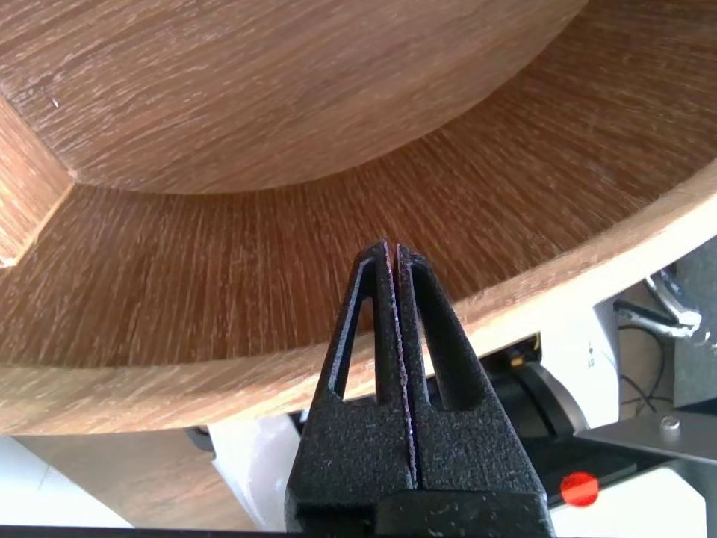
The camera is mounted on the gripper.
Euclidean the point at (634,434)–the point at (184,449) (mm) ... 937
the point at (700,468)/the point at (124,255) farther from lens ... point at (700,468)
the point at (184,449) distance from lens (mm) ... 1000
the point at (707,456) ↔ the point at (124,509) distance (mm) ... 1170
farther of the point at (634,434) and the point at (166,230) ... point at (634,434)
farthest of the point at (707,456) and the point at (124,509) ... point at (124,509)
